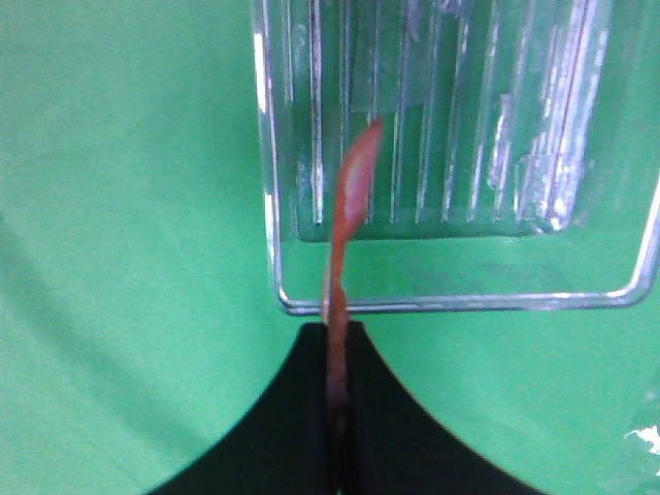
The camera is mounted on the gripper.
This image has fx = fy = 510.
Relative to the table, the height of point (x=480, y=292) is 4.2 centimeters.
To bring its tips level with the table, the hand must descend 10.3 centimeters.
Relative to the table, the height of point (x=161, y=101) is 0.0 centimeters.
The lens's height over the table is 20.0 centimeters.
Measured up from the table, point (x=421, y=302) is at 4.7 centimeters.
